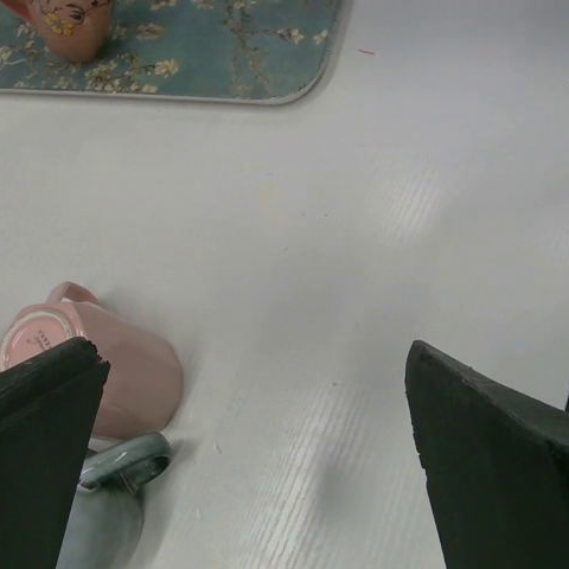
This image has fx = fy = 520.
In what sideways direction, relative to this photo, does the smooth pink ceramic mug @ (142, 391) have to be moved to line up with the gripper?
right
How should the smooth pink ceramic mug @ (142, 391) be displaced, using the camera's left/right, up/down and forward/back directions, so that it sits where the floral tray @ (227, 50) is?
4.2 centimetres to the right, then 28.5 centimetres up, then 14.7 centimetres forward
